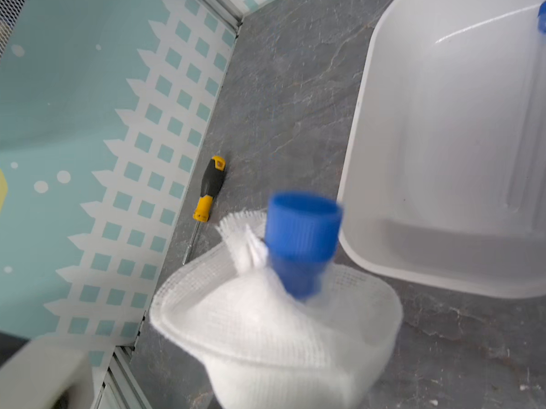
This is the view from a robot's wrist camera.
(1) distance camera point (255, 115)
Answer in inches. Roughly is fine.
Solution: 21 in, roughly.
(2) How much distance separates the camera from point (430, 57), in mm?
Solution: Maybe 316 mm.
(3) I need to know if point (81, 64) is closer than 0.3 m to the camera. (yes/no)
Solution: No.
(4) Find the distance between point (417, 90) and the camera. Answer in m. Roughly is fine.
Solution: The camera is 0.32 m from point (417, 90).
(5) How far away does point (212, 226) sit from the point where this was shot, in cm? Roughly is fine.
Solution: It's 51 cm away.
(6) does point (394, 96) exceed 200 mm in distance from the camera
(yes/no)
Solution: Yes.
